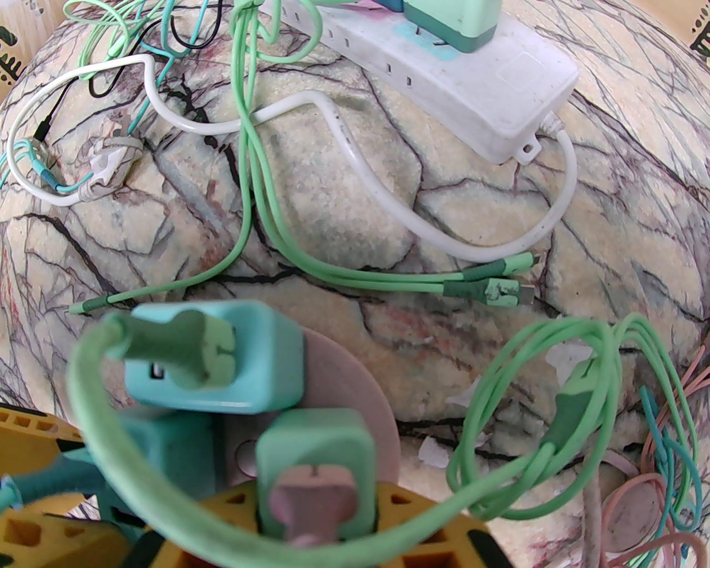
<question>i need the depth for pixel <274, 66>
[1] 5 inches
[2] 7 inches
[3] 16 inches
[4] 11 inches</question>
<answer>[2]</answer>
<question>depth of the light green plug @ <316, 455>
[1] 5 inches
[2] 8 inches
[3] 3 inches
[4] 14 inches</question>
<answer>[3]</answer>
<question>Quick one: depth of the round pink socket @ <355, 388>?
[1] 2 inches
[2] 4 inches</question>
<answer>[2]</answer>
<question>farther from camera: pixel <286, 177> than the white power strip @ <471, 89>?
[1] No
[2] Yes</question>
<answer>[2]</answer>
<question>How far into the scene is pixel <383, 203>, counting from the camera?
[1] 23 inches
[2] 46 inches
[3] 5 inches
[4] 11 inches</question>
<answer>[3]</answer>
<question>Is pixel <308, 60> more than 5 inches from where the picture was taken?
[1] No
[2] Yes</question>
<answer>[2]</answer>
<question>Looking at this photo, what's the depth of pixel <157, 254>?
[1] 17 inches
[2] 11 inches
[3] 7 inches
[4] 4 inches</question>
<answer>[3]</answer>
